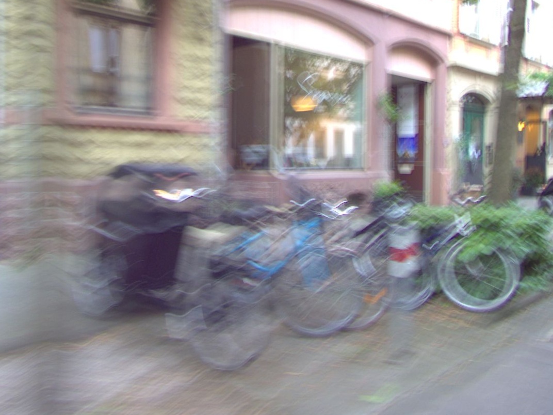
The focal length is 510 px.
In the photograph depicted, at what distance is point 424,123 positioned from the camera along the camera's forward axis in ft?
47.0

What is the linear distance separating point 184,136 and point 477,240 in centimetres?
426

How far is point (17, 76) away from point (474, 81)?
41.5 feet

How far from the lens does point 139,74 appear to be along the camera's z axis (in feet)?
25.2

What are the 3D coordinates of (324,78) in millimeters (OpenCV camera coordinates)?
(1170, -3078, 12732)

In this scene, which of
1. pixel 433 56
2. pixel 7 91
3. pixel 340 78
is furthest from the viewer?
pixel 433 56

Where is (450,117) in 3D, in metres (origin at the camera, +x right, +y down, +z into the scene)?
(4.69, -2.38, 14.52)

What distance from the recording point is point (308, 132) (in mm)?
12912

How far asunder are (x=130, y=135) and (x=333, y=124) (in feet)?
22.0

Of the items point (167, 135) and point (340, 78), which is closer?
point (167, 135)

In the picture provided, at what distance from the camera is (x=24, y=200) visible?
19.2 ft

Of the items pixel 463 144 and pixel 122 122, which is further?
pixel 463 144

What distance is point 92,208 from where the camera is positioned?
4.56 meters

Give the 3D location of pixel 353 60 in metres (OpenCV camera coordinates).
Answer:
(1.68, -3.17, 11.49)

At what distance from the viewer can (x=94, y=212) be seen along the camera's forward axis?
464 cm

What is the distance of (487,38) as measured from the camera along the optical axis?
1511cm

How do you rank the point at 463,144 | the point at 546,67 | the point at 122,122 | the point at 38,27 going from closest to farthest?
the point at 38,27
the point at 122,122
the point at 463,144
the point at 546,67

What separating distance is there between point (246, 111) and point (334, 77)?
10.3 feet

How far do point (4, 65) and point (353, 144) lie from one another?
826 centimetres

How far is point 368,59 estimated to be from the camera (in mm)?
11476

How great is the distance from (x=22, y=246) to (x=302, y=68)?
916 cm

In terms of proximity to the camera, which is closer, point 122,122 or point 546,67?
point 122,122

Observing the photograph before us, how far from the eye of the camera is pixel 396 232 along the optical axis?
213 inches
